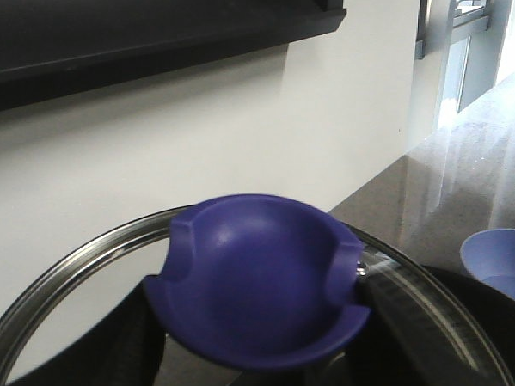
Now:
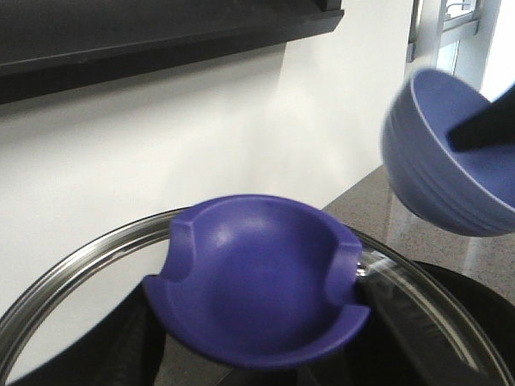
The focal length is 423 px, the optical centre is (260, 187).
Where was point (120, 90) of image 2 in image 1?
[117, 96]
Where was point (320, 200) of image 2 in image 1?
[328, 203]
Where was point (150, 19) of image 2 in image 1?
[142, 23]
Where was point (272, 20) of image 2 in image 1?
[270, 20]
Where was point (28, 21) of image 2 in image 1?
[15, 28]
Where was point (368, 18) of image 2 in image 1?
[373, 16]
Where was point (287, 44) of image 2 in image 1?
[289, 45]
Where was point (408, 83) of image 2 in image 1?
moved
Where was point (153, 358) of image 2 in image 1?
on the gripper
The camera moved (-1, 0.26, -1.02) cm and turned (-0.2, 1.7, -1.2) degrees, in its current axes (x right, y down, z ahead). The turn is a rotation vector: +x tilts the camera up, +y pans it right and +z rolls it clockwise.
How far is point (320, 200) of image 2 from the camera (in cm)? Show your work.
In image 1: (328, 203)
Lens distortion: small
With the camera's turn undone = (328, 203) rotated by (0.2, -1.7, 1.2) degrees = (315, 203)
Parallax in x = 315 - 320 = -5 px, too small to triangulate
Depth by eye ≈ 71.1 cm
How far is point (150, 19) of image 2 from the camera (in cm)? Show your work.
In image 1: (142, 23)
Lens distortion: small
With the camera's turn undone = (142, 23) rotated by (0.2, -1.7, 1.2) degrees = (132, 17)
Parallax in x = 132 - 150 = -18 px
Pixels from centre = 132 - 260 = -128 px
Depth = (focal length · move right - pixels from centre · move ahead) / parallax = (423 · (-1) - (-128) · (-1.02)) / (-18) = (-423 - 130.56) / (-18) = -553.56 / (-18) = 30.8 cm
